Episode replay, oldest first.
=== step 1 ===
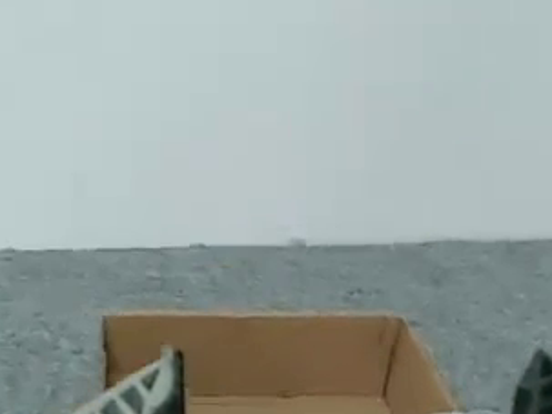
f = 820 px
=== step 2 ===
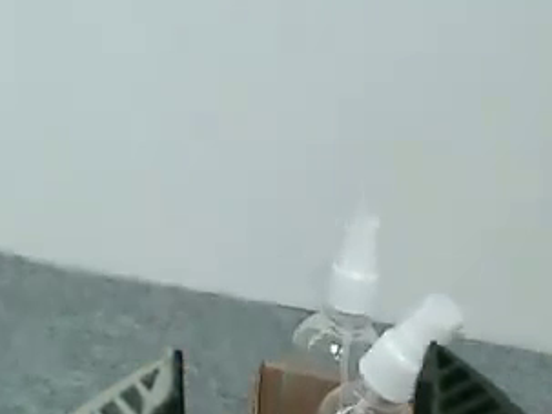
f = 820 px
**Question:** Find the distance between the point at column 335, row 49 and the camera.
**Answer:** about 19.8 inches

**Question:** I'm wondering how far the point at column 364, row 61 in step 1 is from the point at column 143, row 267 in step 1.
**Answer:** about 9.0 inches

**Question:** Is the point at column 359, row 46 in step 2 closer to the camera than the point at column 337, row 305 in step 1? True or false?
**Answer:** true

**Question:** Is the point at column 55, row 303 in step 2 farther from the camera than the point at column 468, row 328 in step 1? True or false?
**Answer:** false

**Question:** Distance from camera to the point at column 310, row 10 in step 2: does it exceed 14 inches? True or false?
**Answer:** true

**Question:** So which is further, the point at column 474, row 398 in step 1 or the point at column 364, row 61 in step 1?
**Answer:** the point at column 364, row 61 in step 1

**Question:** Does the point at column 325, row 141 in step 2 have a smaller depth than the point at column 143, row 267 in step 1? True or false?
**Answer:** true

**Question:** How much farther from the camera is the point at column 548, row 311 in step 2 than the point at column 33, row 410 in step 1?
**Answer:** 4.2 inches

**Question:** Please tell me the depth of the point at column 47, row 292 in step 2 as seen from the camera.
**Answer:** about 20.2 inches

